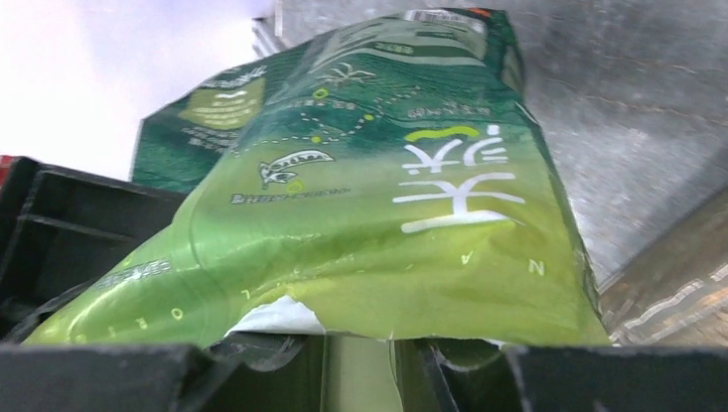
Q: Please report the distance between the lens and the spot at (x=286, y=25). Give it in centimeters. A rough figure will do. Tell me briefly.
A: Estimated at 56 centimetres.
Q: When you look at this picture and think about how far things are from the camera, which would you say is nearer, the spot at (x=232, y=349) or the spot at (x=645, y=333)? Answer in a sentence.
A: The spot at (x=232, y=349) sits closer.
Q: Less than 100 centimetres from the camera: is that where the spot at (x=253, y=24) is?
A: Yes.
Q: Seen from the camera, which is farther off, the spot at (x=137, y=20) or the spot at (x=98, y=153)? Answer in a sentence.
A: The spot at (x=98, y=153) is the farther one.
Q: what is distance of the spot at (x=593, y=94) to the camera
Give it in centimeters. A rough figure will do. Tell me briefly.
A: Approximately 24 centimetres.
